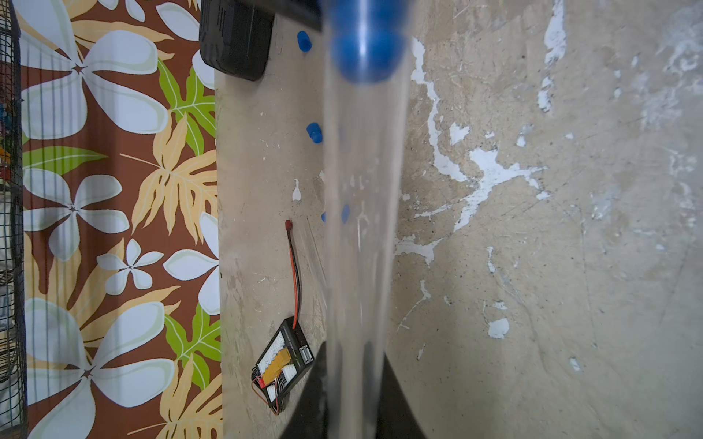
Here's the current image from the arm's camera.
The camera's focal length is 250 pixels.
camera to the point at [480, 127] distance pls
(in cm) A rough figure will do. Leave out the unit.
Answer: 19
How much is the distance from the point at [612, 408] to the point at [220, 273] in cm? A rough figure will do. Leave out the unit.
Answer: 62
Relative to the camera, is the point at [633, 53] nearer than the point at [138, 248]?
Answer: Yes
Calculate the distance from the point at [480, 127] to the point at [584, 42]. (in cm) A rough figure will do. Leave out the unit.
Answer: 7
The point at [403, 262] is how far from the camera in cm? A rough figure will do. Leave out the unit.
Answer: 23
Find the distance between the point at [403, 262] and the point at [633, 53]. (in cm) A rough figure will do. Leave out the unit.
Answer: 19
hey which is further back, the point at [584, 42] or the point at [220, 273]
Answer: point at [220, 273]
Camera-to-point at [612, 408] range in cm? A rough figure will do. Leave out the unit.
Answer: 14
